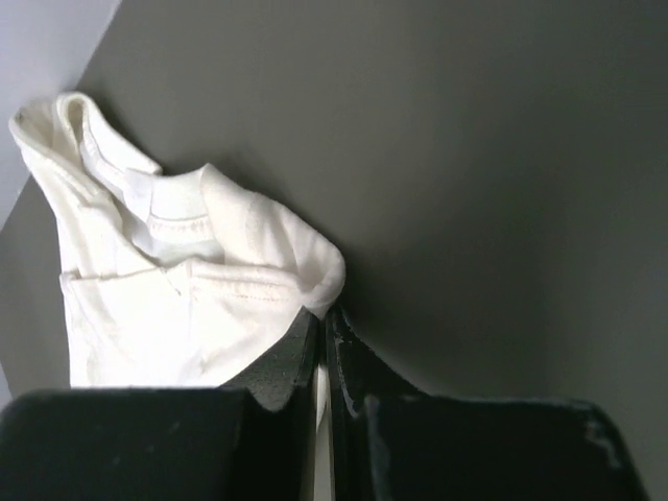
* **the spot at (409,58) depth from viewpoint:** 11 cm
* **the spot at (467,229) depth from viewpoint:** 11 cm
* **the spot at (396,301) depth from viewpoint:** 13 cm
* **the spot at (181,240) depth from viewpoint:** 19 cm
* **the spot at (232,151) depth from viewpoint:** 16 cm
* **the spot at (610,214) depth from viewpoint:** 9 cm
